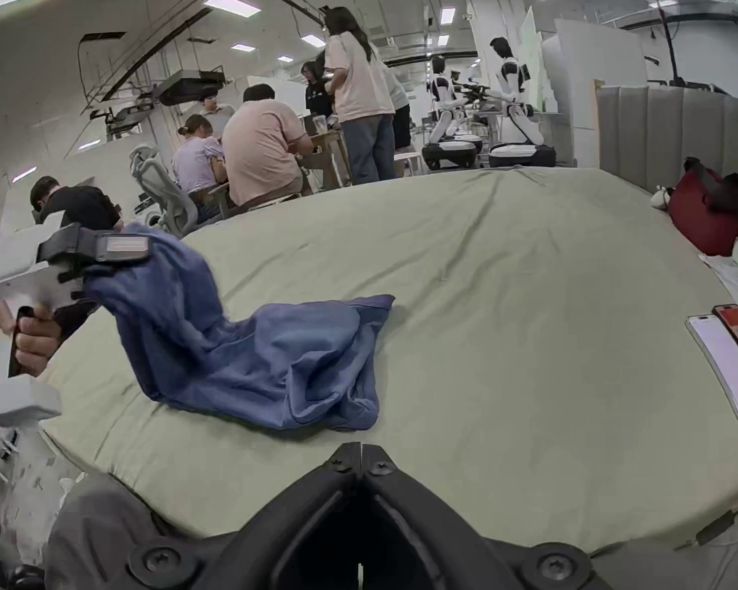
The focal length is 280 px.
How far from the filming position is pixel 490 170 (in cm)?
92.9

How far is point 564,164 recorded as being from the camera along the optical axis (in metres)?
2.533

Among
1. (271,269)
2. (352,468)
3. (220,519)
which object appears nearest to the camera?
(352,468)

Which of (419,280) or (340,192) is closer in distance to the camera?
(419,280)

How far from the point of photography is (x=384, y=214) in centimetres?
67.7

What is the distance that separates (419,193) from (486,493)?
2.546ft

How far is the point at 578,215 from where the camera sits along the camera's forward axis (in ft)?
1.597

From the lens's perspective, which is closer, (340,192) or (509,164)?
(340,192)

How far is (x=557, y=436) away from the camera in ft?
0.555

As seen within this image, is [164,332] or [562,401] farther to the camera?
[164,332]

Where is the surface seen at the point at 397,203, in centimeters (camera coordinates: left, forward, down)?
(-7.7, 74.0, -24.7)

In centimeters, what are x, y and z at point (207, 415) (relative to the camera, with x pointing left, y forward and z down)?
(17.7, 25.9, 12.8)

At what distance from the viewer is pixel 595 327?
247 millimetres

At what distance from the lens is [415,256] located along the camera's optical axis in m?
0.455

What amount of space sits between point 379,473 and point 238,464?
196mm

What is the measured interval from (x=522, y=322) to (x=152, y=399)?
1.502 feet

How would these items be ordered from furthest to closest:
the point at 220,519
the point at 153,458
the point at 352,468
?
1. the point at 153,458
2. the point at 220,519
3. the point at 352,468

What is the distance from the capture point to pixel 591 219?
18.35 inches

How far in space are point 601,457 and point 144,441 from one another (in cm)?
45.4

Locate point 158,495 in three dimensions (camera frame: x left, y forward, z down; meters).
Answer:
(0.205, 0.176, 0.188)

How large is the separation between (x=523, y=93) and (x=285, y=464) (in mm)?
3351

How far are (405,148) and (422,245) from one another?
7.159 feet

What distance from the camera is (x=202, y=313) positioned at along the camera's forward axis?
296mm
